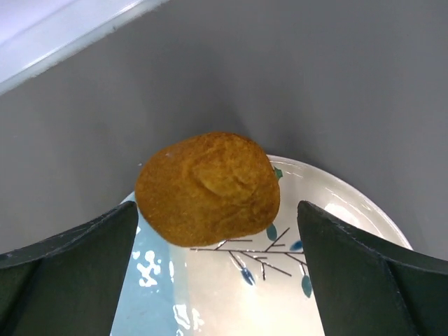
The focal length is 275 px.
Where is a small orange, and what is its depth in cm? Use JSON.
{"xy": [208, 187], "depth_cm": 11.1}
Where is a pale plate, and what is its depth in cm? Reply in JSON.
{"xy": [280, 295], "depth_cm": 16.4}
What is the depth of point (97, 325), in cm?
10.1
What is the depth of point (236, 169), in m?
0.112
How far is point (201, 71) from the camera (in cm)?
15.9
